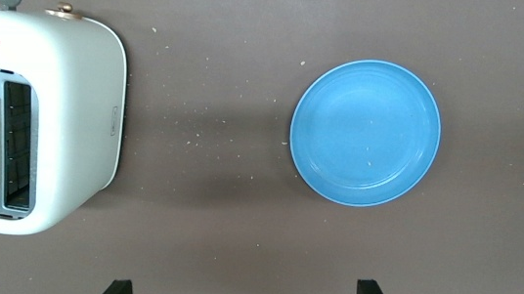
32 cm: is the blue plate at pixel (366, 134) wider than that? Yes or no? -> no
How far away does the toaster at pixel (62, 122) sit from the point where this was shot in cm? -> Roughly 35.8 cm from the viewpoint.
